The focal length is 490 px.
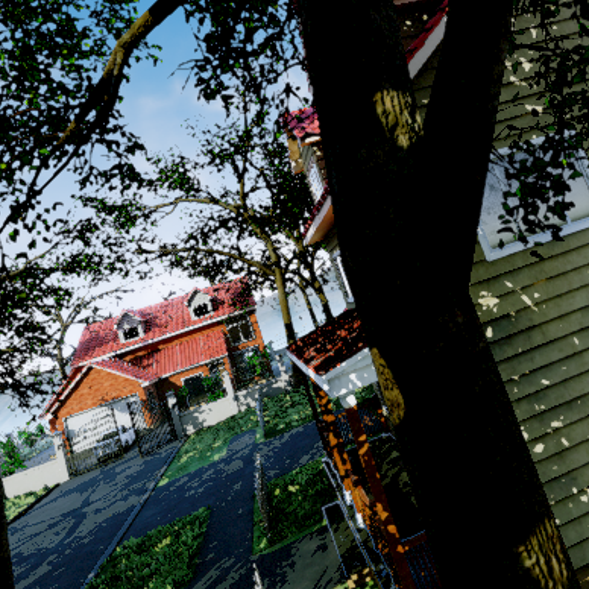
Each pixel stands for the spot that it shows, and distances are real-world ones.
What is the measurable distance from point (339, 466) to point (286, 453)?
24.3 ft

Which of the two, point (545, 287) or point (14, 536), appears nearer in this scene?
point (545, 287)

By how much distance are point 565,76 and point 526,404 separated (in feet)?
13.8

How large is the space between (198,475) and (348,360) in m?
15.0

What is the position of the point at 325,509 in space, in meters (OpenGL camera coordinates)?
(0.73, -4.42, -11.07)

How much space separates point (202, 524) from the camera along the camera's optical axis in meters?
14.0

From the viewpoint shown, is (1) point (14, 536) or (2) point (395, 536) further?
(1) point (14, 536)

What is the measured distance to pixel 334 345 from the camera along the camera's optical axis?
7728 mm

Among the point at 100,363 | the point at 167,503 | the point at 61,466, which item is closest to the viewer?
the point at 167,503

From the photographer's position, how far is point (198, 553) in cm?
1221

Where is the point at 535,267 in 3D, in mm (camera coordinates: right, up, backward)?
(3218, 380, -6256)

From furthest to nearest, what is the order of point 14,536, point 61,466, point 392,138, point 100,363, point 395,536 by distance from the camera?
point 100,363 → point 61,466 → point 14,536 → point 395,536 → point 392,138

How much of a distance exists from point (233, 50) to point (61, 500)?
24.4 m

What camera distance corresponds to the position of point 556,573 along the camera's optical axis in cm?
149

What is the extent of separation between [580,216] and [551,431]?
288 cm

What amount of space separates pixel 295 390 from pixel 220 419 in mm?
4811

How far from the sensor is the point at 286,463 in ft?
53.6

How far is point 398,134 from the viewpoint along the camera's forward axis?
57.4 inches

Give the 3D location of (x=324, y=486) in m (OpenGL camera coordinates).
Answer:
(0.79, -4.50, -12.53)

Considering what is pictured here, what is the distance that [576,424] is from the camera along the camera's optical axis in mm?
6169

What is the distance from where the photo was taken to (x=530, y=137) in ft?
20.9

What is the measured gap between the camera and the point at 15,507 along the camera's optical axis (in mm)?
26043

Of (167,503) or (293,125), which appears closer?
(293,125)
